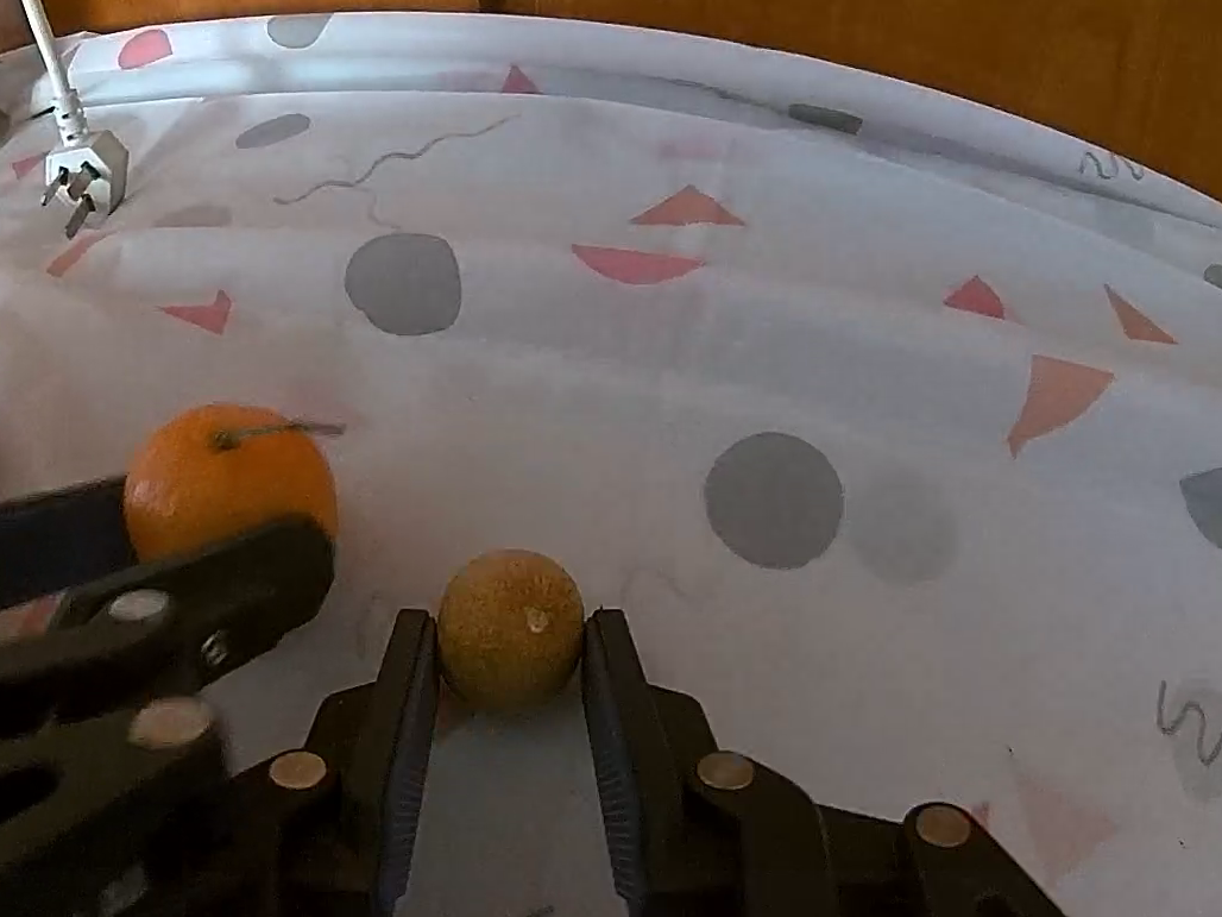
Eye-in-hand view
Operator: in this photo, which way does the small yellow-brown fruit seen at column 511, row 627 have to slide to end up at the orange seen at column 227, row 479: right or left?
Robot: Left
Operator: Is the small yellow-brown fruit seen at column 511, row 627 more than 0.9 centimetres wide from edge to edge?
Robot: Yes
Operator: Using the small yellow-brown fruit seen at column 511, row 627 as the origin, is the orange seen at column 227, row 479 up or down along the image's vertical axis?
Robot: Up
